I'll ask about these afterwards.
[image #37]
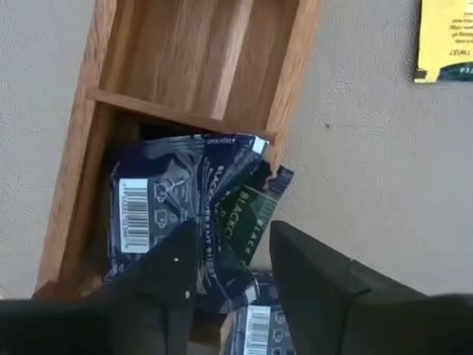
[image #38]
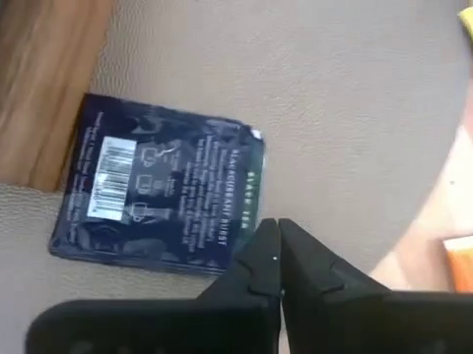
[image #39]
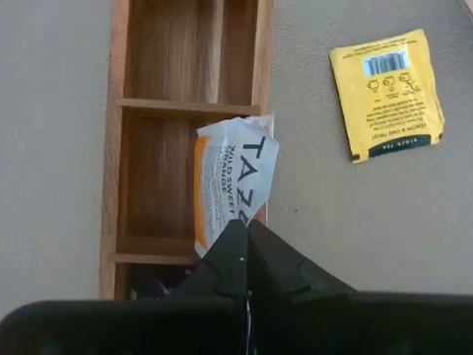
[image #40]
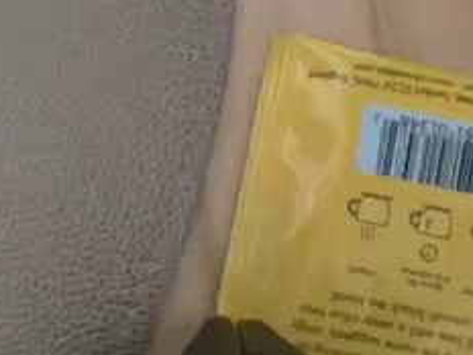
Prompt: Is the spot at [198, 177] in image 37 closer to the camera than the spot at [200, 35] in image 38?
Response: yes

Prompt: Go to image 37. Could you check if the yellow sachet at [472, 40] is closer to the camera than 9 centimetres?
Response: no

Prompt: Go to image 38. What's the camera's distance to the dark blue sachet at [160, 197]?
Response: approx. 12.0 centimetres

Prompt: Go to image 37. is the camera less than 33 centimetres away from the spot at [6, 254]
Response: yes

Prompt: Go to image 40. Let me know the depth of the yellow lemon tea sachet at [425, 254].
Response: approx. 10.2 centimetres

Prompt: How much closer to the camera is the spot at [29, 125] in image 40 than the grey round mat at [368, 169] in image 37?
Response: 8.4 centimetres

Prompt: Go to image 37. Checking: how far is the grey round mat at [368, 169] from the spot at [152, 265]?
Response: approx. 13.9 centimetres

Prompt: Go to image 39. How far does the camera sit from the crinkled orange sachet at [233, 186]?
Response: approx. 11.5 centimetres

